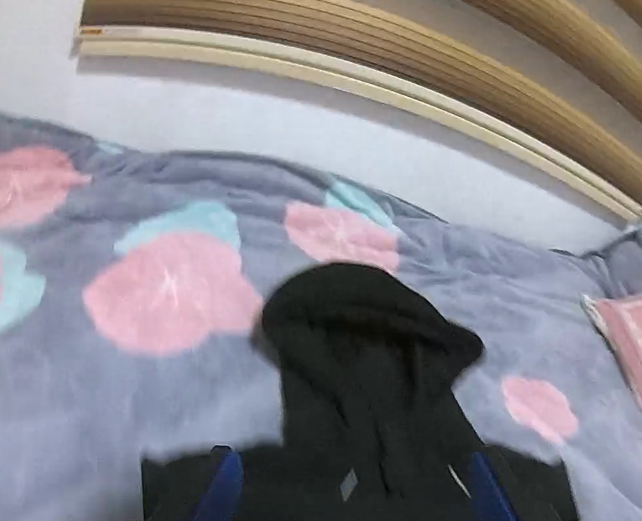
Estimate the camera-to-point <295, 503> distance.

31.5 centimeters

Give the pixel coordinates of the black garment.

<367, 356>

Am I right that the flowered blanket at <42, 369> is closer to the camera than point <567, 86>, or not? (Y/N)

Y

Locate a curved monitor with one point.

not in this picture

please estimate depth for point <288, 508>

30.9 centimeters

